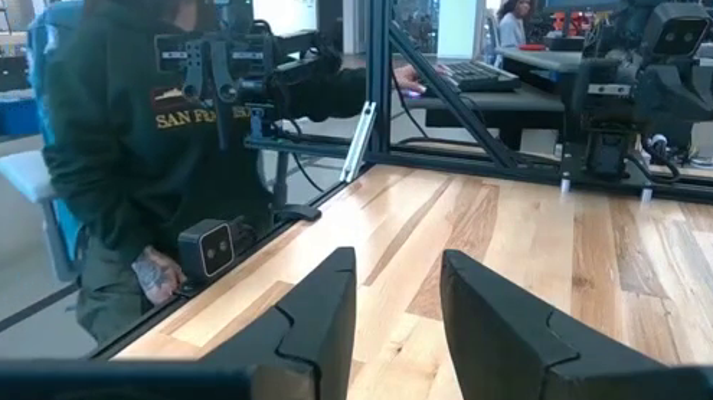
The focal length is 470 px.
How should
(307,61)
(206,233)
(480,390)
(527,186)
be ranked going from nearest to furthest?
(480,390)
(206,233)
(527,186)
(307,61)

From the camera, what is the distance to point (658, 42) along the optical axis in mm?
502

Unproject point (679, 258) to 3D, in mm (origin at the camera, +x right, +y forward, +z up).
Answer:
(342, 498, -62)

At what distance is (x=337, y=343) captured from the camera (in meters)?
0.076

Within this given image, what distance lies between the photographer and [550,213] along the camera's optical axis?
0.611m

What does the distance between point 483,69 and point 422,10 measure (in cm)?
375.6

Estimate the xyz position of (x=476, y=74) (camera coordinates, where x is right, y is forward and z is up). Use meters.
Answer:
(0.313, 1.224, 0.331)

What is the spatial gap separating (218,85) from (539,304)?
2.453 feet

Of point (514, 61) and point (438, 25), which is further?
point (438, 25)

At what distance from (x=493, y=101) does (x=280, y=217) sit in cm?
65.4

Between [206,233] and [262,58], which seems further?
[262,58]

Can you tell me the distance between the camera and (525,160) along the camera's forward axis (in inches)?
29.47

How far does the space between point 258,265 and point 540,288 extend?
0.918ft

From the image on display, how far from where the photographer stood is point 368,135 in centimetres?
78.2

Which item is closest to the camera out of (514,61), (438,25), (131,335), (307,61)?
(131,335)

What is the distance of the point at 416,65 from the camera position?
74.5 centimetres

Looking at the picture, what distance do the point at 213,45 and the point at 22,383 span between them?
2.524 ft

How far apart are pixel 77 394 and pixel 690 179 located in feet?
2.701

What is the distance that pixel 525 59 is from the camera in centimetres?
120.0

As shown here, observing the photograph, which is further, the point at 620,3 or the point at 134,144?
the point at 134,144

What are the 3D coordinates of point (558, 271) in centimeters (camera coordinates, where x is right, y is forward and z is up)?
(20.4, 47.7, -7.2)

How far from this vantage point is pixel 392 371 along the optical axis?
0.342 meters

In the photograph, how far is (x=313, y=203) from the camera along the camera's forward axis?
2.133 ft
